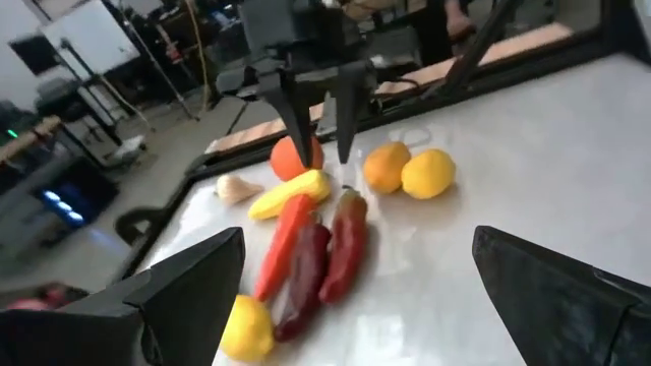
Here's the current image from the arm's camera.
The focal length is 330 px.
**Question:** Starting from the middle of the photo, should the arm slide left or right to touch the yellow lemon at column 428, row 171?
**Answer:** right

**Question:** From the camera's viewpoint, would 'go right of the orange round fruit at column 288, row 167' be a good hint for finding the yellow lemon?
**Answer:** yes

